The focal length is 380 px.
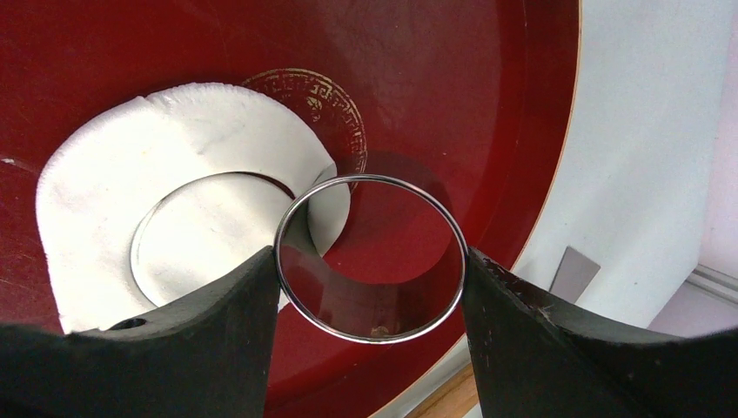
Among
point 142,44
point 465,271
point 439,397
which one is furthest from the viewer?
point 439,397

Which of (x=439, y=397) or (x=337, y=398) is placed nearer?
(x=337, y=398)

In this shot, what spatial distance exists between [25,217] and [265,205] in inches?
2.87

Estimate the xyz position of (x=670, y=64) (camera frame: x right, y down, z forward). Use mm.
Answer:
(236, -115, 293)

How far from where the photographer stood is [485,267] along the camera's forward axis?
0.12 metres

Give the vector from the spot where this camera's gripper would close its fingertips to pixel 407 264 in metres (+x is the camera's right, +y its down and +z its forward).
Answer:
(0.020, 0.013, 0.058)

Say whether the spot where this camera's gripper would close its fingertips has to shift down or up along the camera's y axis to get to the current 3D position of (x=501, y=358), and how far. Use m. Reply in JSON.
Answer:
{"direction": "down", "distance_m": 0.022}

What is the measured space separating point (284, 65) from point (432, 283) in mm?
103

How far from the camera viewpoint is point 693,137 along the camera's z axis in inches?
14.53

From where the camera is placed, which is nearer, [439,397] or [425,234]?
[425,234]

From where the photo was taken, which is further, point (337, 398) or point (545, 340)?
point (337, 398)

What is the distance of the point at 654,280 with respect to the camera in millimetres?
476

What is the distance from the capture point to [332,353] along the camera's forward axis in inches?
8.19

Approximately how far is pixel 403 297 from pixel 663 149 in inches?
13.06

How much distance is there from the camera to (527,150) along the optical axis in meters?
0.21

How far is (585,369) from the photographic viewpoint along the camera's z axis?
6.1 centimetres

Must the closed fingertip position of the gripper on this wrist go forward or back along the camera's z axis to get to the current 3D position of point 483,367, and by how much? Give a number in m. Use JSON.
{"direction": "back", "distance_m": 0.034}

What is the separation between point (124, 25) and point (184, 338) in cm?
9.5

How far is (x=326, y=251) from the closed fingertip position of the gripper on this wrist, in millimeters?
35

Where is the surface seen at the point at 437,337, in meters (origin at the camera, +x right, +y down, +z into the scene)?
(0.039, 0.075, 0.222)

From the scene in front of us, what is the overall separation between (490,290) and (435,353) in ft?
0.42

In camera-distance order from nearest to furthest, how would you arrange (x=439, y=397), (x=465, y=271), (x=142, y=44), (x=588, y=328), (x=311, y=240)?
1. (x=588, y=328)
2. (x=142, y=44)
3. (x=465, y=271)
4. (x=311, y=240)
5. (x=439, y=397)

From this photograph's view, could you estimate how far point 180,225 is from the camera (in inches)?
5.32

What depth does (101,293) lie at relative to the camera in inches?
5.03

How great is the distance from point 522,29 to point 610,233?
9.92 inches

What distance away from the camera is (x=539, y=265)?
0.30m

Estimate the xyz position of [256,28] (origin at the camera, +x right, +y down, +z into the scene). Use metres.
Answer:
(-0.040, -0.062, 0.127)
